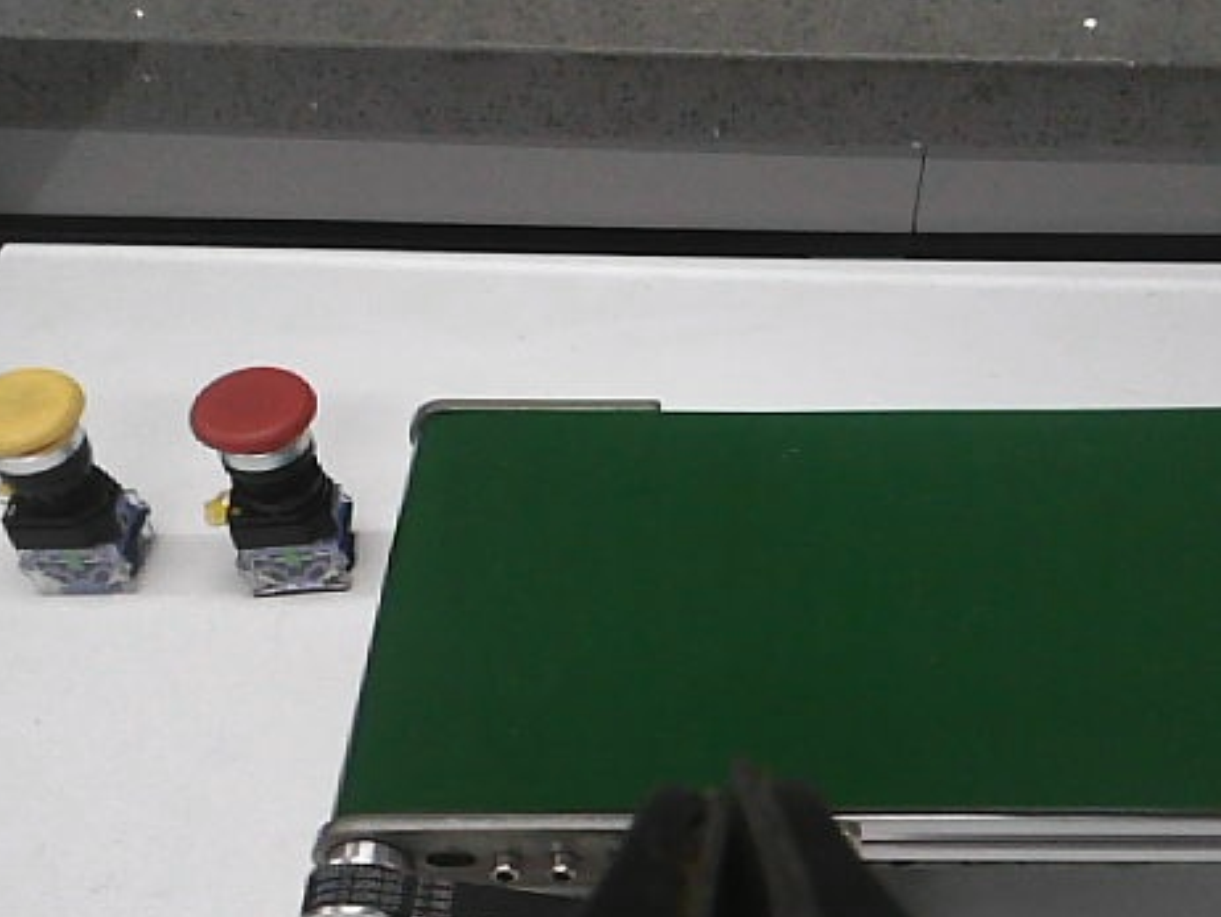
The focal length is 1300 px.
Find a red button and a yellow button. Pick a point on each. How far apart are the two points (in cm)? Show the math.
Red button: at (257, 408), depth: about 41.0 cm
Yellow button: at (22, 413), depth: about 40.6 cm
Offset across the image: about 7.1 cm
Depth offset = 41.0 - 40.6 = 0.4 cm
Distance = sqrt(offset across the image^2 + depth offset^2) = sqrt(7.1^2 + 0.4^2) = 7.1 cm
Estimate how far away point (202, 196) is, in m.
0.584
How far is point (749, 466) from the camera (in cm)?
40.3
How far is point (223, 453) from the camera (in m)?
0.407
